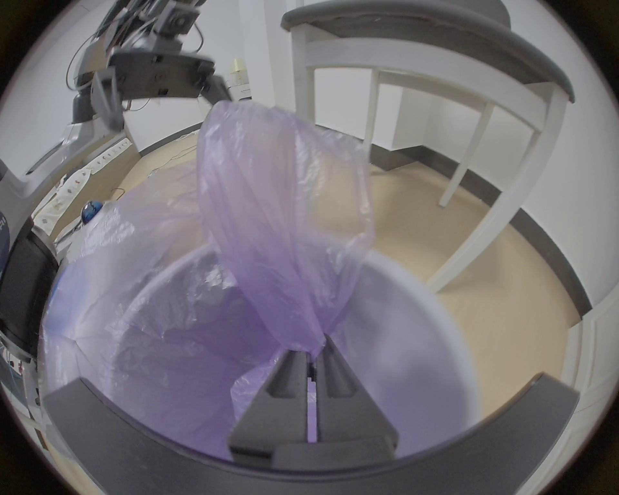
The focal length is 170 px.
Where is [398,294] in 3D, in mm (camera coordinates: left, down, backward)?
(-53, 27, -90)

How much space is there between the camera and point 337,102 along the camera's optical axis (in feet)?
2.108

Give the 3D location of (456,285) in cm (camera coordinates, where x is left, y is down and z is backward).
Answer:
(-35.3, 8.9, -31.7)

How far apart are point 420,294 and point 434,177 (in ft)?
2.723

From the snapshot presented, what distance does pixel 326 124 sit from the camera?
0.781m

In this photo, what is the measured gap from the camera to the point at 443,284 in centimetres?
28.0

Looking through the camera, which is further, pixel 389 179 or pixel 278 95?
pixel 278 95

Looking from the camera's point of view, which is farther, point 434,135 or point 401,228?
point 434,135

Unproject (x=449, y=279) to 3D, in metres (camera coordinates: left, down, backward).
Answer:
(-0.273, 0.062, -0.263)

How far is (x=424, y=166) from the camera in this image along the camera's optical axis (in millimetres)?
686

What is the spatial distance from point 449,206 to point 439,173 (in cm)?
28.6

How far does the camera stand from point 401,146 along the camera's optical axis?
584 mm

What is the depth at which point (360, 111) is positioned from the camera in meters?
0.573

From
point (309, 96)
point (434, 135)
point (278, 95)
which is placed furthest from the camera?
point (278, 95)

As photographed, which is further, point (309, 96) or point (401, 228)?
point (401, 228)

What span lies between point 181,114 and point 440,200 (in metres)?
2.845

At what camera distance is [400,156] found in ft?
2.033

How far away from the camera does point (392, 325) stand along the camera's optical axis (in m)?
0.101

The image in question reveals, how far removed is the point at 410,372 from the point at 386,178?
0.675 m

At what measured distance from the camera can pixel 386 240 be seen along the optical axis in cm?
41.0

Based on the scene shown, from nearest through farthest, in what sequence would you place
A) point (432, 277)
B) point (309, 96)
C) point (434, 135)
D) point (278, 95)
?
point (309, 96), point (432, 277), point (434, 135), point (278, 95)

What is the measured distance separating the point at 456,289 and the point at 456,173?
0.370 metres

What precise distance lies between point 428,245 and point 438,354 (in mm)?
418
